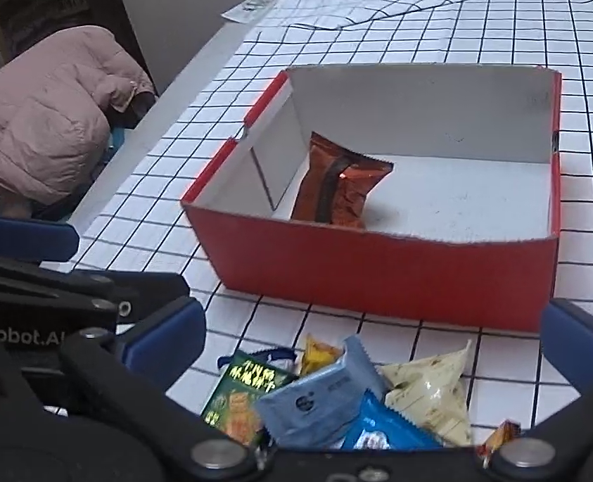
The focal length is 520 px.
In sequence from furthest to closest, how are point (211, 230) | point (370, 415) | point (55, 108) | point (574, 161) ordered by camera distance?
point (55, 108)
point (574, 161)
point (211, 230)
point (370, 415)

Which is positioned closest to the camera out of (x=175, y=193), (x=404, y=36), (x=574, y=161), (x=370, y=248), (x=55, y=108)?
(x=370, y=248)

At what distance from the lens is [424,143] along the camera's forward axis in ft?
1.715

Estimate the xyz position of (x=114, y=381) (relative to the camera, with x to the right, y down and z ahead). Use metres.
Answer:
(-0.029, 0.022, 0.078)

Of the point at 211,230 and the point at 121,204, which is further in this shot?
the point at 121,204

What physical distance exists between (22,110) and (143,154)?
2.008ft

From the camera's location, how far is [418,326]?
398 millimetres

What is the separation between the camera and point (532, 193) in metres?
0.458

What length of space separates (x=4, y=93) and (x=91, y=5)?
2056 millimetres

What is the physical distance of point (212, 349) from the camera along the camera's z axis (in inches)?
17.13

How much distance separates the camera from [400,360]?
15.02 inches

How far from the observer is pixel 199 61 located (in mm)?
868

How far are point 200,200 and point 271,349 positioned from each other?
131mm

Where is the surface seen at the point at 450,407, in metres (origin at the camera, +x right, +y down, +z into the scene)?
(0.095, 0.109, 0.316)

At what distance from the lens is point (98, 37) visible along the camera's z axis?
119.1 centimetres

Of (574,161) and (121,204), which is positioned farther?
(121,204)

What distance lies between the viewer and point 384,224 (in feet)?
1.588

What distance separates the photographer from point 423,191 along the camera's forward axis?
19.66 inches

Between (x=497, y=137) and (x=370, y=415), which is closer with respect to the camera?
(x=370, y=415)

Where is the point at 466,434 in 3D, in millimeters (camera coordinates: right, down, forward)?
(106, 129, 314)

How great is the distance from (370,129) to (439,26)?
342 mm

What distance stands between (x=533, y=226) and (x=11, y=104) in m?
1.151

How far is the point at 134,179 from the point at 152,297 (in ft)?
1.649
